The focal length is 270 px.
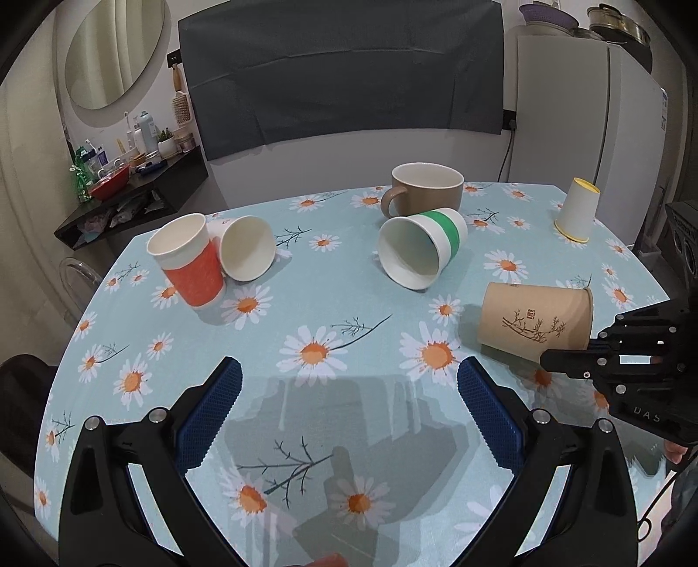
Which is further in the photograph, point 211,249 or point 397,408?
point 211,249

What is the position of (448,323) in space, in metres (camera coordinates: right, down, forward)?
(0.093, 0.037, 0.236)

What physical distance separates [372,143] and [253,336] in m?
0.86

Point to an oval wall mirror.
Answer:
(116, 48)

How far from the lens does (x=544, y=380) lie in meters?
0.18

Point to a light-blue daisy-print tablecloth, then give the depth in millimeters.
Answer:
[332, 305], 264 millimeters

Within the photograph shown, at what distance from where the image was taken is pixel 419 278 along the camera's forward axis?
10.61 inches

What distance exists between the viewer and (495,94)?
0.73 m

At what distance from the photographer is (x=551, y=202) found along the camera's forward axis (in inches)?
16.40

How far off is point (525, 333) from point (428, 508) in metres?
0.14

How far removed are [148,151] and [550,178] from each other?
4.915ft

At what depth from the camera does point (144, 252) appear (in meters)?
0.39

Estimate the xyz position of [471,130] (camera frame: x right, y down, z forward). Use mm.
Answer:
(480, -599, 843)

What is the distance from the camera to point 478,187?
0.46 m

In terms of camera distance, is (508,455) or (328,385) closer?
(508,455)

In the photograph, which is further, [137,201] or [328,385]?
[137,201]

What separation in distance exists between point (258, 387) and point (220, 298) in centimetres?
12.5

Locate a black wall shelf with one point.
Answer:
(144, 192)

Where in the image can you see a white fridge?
(611, 118)

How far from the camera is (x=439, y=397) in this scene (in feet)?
0.61

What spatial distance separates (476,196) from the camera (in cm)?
42.9
